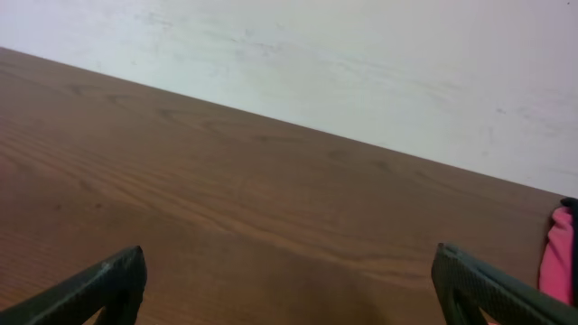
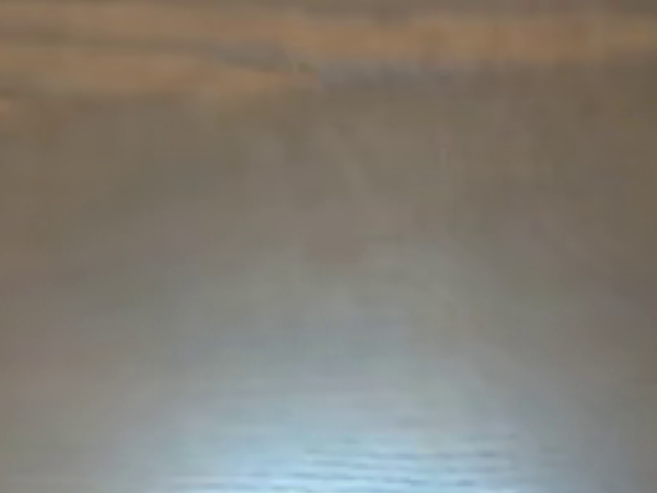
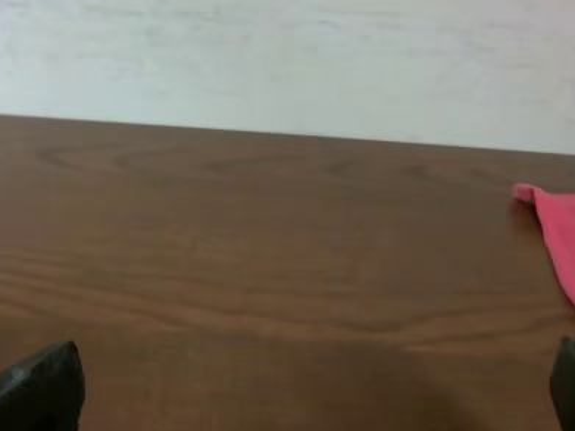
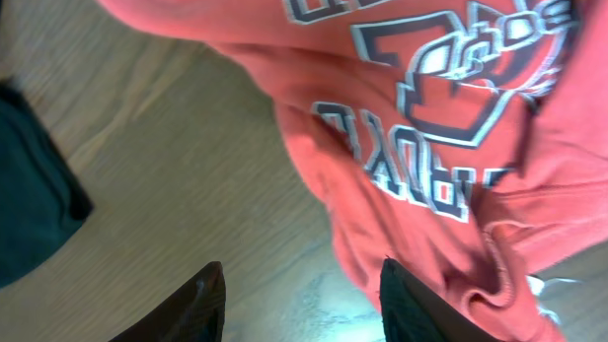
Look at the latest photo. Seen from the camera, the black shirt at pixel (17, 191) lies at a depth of 28 centimetres.
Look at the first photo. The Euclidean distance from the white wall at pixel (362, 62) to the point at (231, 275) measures 44 centimetres.
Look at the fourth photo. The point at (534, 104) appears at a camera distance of 17 centimetres.
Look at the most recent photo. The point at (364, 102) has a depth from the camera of 18 centimetres.
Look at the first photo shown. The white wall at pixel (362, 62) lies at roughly 54 centimetres from the camera.
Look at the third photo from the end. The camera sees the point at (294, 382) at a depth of 36 centimetres.
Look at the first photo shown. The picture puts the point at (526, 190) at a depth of 57 centimetres.
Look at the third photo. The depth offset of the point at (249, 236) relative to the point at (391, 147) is -16 centimetres.
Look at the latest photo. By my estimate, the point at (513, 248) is 18 centimetres from the camera.
